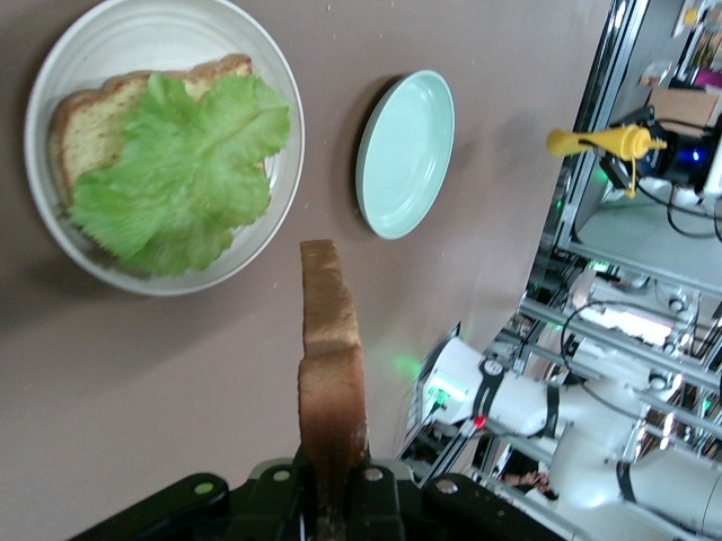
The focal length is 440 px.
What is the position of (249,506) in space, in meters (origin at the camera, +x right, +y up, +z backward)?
(-0.027, -0.054, -0.100)

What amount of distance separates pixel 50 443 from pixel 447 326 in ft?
2.655

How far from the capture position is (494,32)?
0.670m

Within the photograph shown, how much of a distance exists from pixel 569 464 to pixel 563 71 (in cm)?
90.5

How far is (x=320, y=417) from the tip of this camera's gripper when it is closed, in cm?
5.7

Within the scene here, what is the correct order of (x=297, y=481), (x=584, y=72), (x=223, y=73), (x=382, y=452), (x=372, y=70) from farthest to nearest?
(x=584, y=72) → (x=382, y=452) → (x=372, y=70) → (x=223, y=73) → (x=297, y=481)

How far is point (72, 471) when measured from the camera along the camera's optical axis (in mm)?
338

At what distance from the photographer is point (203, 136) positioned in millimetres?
291

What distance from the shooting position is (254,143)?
324 mm

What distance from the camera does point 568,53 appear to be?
1036 mm

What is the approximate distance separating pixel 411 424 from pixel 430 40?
825 millimetres

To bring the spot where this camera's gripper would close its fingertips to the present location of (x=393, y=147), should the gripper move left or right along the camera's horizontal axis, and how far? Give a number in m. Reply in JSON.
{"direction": "right", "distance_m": 0.045}

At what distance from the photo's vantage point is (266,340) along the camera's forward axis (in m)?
0.478

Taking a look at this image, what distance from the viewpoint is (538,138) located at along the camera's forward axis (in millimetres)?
1083

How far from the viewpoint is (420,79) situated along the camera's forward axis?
0.504 m

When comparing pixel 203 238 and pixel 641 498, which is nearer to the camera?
pixel 203 238

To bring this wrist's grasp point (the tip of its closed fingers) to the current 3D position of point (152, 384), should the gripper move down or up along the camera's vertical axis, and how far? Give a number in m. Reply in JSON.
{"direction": "down", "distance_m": 0.032}

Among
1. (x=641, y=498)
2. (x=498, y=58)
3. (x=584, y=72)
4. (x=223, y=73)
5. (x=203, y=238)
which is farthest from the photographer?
(x=584, y=72)

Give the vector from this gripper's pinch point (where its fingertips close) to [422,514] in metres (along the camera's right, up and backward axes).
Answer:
(0.025, 0.003, 0.058)

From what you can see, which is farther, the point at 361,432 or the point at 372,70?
the point at 372,70

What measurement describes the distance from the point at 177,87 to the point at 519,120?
2.642 ft

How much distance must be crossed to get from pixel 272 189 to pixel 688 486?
83.6 centimetres

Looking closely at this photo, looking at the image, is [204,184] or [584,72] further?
[584,72]

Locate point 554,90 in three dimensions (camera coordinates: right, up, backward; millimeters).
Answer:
(458, 445, -1046)

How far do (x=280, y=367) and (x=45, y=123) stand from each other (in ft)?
1.147

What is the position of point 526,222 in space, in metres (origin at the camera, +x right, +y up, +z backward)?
(0.477, 0.156, -1.288)

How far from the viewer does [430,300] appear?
33.70 inches
